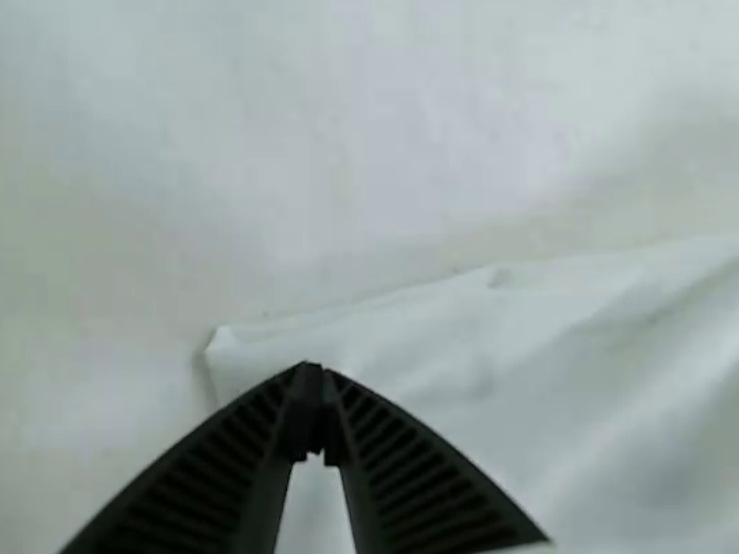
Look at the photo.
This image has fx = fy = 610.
The spot at column 442, row 6 has a depth from the camera of 13.6 cm.
By my estimate, the spot at column 622, row 411 is 15.4 cm from the camera.
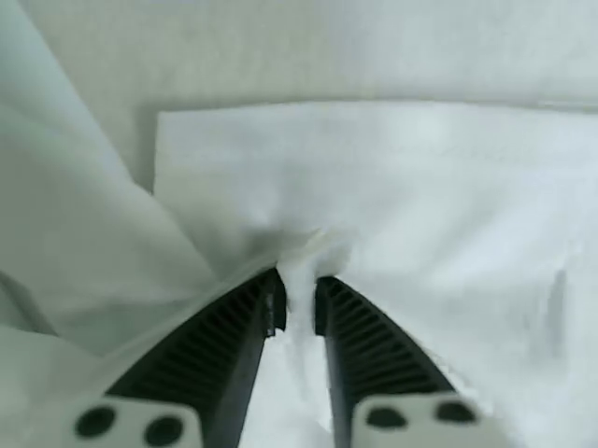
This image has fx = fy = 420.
The spot at column 224, row 208 has a depth from the camera of 12.1 cm.
By my estimate, the spot at column 363, row 328 is 10.5 cm from the camera.
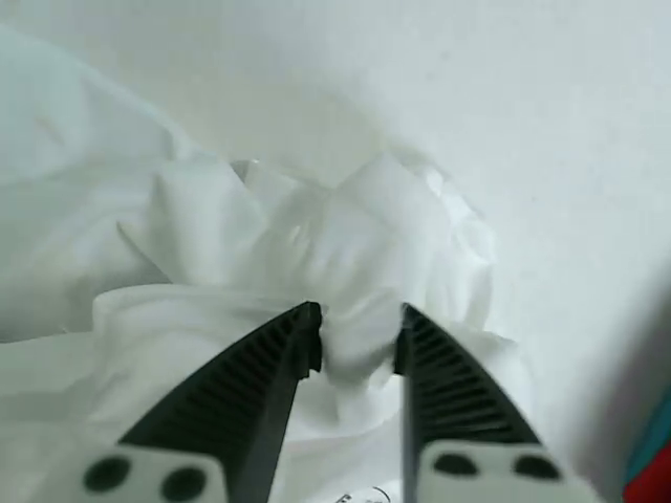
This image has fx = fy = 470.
The spot at column 297, row 19 has a depth from the camera of 16.1 cm.
By my estimate, the spot at column 41, row 363 is 16.2 cm from the camera.
